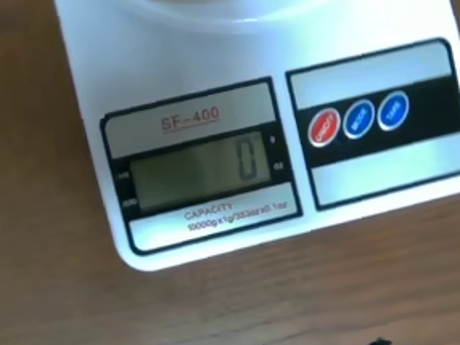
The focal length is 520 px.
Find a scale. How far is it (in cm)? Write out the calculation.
Pixel: (277, 106)
Opposite edges: (83, 118), (456, 33)
Size in the image = sqrt((456 - 83)^2 + (118 - 33)^2) = 383 px
Real size ≈ 14.9 cm
Depth = focal length * real size / size in the image = 520 * 14.9 / 383 = 20.2 cm
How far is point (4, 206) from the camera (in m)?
0.212
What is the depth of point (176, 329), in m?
0.212
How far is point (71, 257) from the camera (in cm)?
21.2
